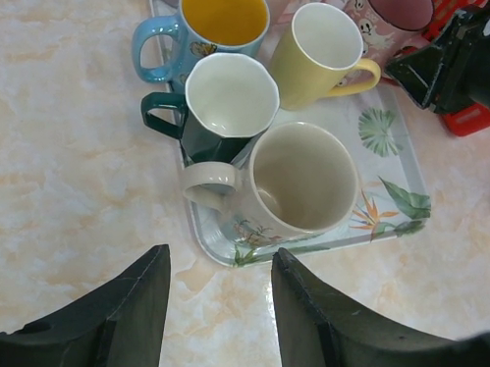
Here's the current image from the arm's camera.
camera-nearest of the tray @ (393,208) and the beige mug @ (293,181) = the beige mug
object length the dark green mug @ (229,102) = 0.110 meters
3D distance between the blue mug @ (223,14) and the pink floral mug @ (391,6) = 0.181 meters
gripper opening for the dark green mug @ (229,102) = 0.074 meters
